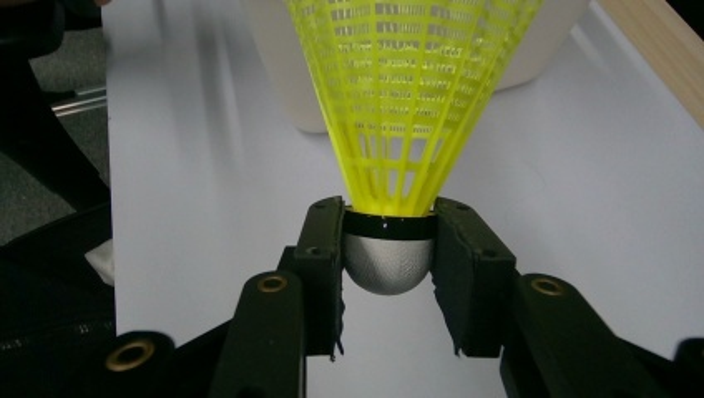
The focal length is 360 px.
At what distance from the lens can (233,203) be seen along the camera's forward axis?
0.983 feet

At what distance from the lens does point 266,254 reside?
0.923ft

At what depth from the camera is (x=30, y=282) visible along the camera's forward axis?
0.32 metres

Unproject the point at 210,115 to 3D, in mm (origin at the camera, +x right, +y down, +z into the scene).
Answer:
(-131, -78, 335)

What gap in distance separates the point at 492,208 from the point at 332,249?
24.6 cm

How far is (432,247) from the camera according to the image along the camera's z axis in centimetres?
9.3

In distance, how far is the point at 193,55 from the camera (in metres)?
0.36

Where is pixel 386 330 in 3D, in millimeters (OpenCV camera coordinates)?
(25, 94, 256)

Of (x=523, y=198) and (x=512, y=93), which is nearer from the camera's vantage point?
(x=523, y=198)

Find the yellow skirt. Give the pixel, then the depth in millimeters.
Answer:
(407, 92), 80 millimeters

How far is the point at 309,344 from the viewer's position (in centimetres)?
7.4

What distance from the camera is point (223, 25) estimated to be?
0.38 metres

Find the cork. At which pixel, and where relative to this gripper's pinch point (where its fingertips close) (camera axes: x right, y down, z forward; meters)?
[387, 262], offset (0.000, 0.009, -0.024)

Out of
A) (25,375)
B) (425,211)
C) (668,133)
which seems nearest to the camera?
(425,211)

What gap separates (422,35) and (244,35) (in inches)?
13.74

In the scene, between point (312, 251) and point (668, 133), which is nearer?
point (312, 251)

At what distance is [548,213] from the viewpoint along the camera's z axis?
0.942 feet

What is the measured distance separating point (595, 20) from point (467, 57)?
1.315ft

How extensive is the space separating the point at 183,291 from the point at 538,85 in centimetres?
35.7
